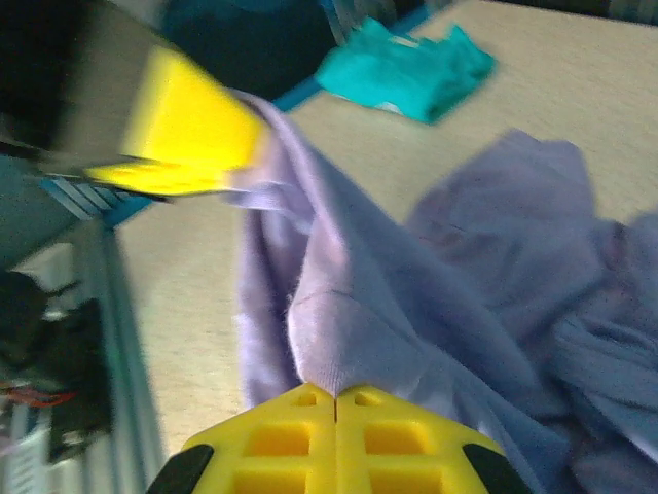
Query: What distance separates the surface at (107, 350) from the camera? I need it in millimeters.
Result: 461 millimeters
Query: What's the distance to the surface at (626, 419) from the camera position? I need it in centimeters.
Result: 21.2 centimeters
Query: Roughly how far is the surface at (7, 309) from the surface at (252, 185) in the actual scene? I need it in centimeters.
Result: 35.8 centimeters
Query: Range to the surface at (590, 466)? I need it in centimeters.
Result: 21.8 centimeters
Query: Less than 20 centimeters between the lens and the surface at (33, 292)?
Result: No
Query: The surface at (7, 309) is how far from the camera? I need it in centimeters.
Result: 36.1 centimeters
